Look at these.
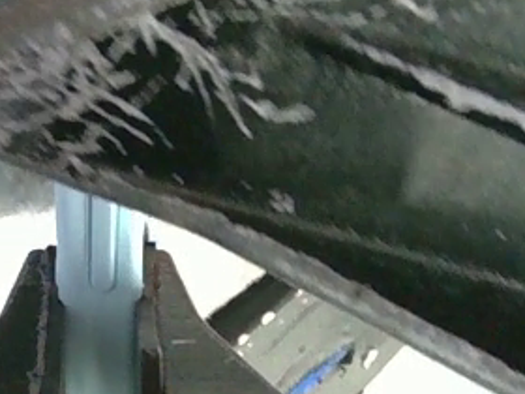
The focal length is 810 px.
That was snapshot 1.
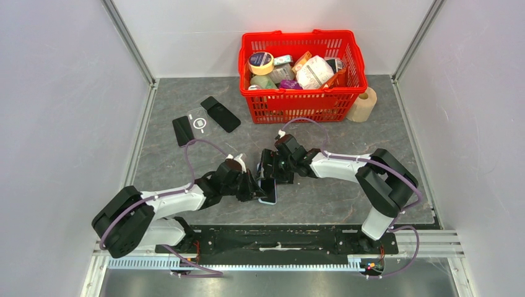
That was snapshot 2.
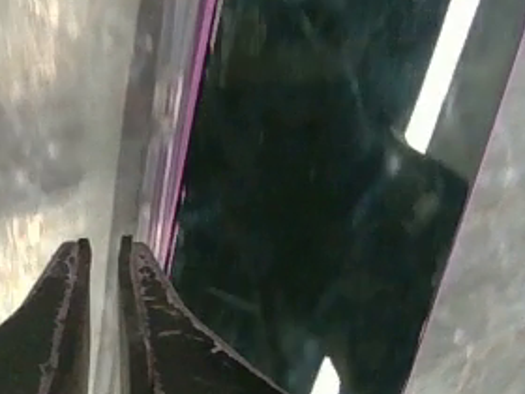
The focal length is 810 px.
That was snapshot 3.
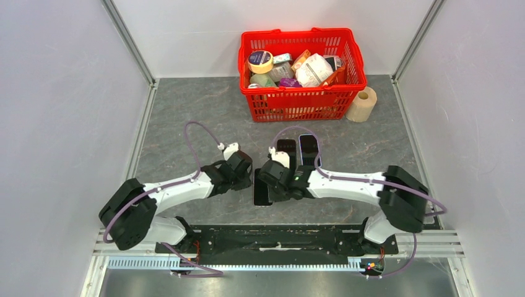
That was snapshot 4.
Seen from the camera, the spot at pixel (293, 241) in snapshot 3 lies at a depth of 6.9 in.
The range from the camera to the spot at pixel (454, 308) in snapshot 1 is 3.3 in.
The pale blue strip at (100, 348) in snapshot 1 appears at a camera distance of 3.7 in.
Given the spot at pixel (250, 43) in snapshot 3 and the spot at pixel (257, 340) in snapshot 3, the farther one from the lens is the spot at pixel (257, 340) in snapshot 3.
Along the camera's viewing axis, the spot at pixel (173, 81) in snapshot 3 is 6.5 in out.
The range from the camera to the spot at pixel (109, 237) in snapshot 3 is 6.7 in.
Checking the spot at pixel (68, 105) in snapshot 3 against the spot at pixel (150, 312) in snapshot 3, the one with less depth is the spot at pixel (150, 312) in snapshot 3.
